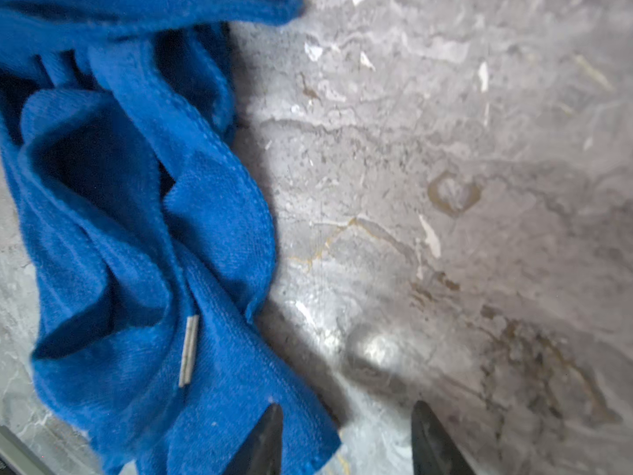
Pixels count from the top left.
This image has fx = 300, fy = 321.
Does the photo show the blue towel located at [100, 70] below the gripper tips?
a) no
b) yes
a)
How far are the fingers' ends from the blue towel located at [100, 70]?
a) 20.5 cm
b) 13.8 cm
b)
